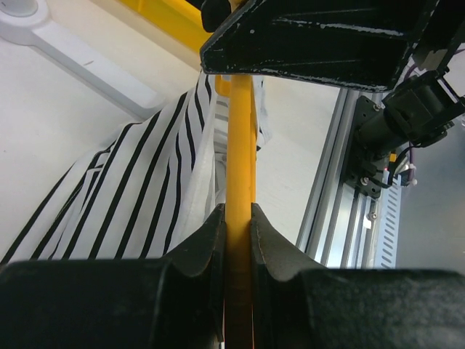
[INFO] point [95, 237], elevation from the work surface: 4.7 centimetres.
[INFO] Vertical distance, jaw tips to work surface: 16.4 centimetres.
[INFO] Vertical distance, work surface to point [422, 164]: 0.0 centimetres.
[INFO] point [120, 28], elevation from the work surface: 0.0 centimetres.
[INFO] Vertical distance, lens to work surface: 29.5 centimetres.
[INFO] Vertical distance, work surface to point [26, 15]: 2.8 centimetres.
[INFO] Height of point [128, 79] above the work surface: 1.8 centimetres.
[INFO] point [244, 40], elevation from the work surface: 22.2 centimetres.
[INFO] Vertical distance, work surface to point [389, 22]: 25.5 centimetres.
